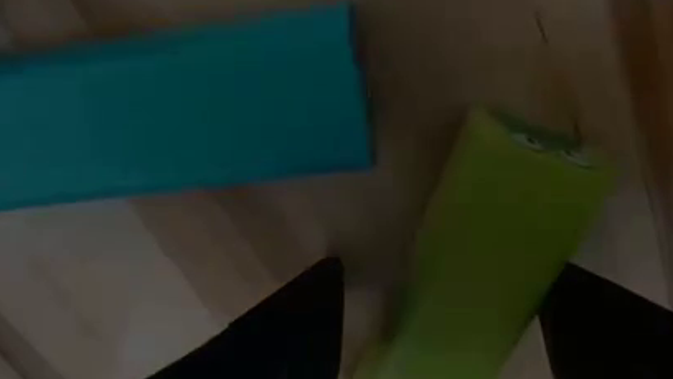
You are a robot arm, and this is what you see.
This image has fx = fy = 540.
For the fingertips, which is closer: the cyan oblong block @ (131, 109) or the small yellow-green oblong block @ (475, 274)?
The small yellow-green oblong block
